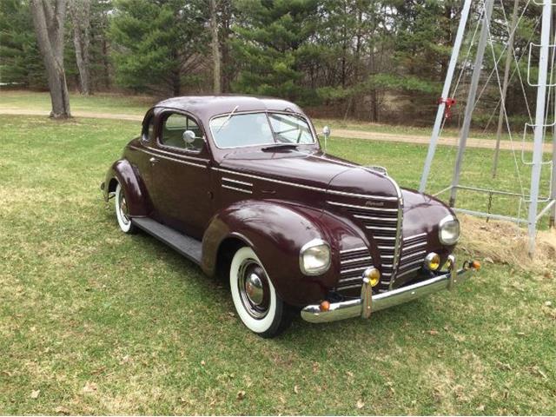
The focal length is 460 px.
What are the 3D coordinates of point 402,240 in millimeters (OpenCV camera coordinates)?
(956, 243, 3516)

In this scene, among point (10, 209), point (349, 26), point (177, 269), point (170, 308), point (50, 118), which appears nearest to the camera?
point (170, 308)

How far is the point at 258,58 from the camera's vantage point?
926 inches

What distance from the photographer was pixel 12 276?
4551 mm

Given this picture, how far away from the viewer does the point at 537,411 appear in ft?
9.77

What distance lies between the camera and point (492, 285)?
4.72 m

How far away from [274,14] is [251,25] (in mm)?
2082

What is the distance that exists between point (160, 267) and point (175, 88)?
28338 mm

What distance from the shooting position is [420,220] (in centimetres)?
378

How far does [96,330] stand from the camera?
145 inches

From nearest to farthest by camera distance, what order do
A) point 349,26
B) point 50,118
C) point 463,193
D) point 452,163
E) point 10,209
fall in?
1. point 10,209
2. point 463,193
3. point 452,163
4. point 50,118
5. point 349,26

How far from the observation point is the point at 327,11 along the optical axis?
23625mm

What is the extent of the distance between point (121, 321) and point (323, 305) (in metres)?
1.83

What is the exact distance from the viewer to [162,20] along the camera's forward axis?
2809 centimetres

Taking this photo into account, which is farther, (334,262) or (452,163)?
(452,163)

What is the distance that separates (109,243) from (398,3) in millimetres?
20560

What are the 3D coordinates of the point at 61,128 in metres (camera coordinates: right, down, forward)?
(-7.22, -2.68, 15.28)

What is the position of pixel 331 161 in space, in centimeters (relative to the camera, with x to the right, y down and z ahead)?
(48, -43, 416)

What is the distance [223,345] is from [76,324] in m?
1.25

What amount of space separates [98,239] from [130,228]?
1.31 ft

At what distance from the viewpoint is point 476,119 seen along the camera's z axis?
1902 cm

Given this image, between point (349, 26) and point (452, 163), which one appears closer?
point (452, 163)

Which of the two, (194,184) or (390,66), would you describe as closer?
(194,184)
